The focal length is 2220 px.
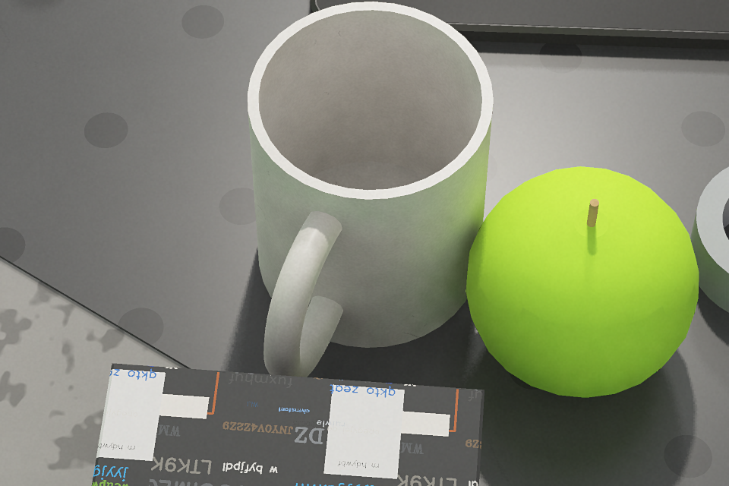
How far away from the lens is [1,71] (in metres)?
0.710

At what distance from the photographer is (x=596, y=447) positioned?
637mm

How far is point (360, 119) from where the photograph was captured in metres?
0.668

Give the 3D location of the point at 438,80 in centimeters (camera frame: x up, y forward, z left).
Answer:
(4.7, 64.0, -2.1)

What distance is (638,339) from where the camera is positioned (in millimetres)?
606

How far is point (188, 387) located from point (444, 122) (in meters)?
0.128

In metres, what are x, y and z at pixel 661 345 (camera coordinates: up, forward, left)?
(-0.028, 0.612, -0.082)

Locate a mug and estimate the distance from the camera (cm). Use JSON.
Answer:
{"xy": [365, 133], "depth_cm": 67.4}

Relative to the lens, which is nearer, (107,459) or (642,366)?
(107,459)

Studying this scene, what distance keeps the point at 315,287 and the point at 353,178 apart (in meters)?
0.060

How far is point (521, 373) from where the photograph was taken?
0.621 m

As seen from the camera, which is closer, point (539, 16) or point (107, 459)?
point (107, 459)

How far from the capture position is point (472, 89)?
62.2cm

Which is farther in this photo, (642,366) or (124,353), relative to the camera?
(124,353)

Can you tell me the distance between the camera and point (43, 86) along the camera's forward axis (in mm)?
707

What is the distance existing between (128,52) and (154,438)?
187mm

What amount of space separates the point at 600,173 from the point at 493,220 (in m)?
0.033

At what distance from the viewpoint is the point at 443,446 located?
56.5 cm
